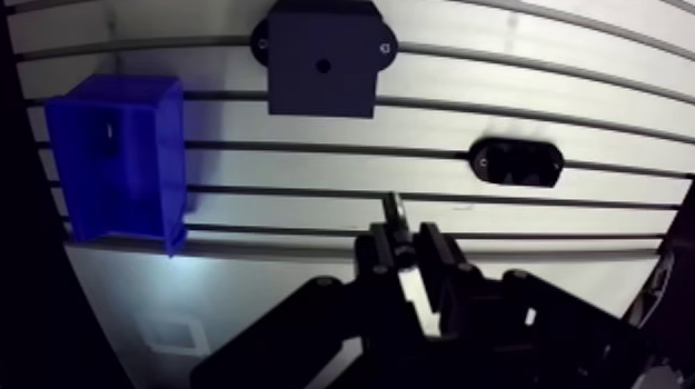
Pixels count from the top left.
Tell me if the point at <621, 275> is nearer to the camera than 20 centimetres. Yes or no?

no

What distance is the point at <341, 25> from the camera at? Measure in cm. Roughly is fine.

26 centimetres

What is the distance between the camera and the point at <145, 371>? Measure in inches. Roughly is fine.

23 inches

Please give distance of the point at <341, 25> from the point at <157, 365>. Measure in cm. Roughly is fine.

56 centimetres

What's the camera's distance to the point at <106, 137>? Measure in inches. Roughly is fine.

14 inches

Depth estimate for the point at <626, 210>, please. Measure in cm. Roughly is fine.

45 centimetres

